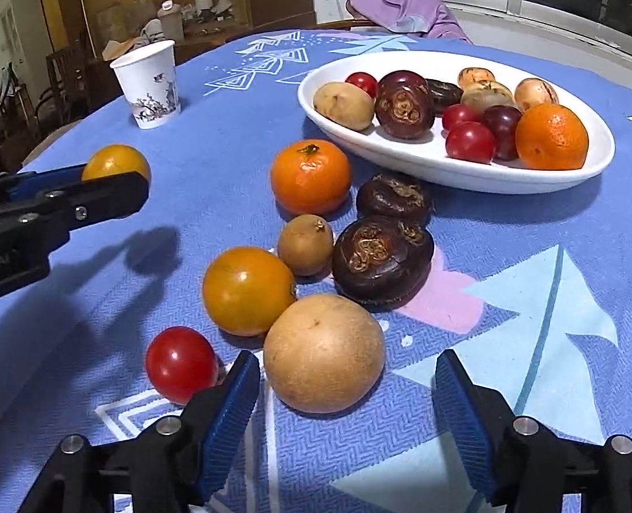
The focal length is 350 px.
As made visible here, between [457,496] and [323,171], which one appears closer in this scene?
[457,496]

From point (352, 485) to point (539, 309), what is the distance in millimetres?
116

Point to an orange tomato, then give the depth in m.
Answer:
(248, 290), 0.131 m

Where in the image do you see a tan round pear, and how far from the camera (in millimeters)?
(324,352), 112 millimeters

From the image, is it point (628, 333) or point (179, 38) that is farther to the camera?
point (179, 38)

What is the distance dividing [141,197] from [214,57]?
1.582ft

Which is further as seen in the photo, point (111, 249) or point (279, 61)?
point (279, 61)

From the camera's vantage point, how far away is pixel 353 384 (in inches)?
4.44

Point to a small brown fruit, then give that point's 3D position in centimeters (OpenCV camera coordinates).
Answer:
(305, 245), at (-0.4, -0.5, 15.7)

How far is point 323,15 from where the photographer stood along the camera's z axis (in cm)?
126.8

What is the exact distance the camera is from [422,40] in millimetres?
459

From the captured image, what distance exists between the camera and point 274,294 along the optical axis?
0.439ft

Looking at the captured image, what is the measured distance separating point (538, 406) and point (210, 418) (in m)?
0.121

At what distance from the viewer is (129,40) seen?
1.247 meters

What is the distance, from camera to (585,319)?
0.440 feet

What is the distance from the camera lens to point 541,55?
93.5 centimetres

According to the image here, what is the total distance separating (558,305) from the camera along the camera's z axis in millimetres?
142

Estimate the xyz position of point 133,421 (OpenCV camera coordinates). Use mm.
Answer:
(-82, 70, 127)

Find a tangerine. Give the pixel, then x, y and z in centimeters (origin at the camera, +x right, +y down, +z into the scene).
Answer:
(311, 176), at (-0.3, -4.1, 17.7)

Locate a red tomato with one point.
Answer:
(181, 364)

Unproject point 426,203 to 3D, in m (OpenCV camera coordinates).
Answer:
(0.057, -0.028, 0.178)

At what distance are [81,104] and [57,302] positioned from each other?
188.6cm

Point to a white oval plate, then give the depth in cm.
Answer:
(590, 168), 15.6 cm
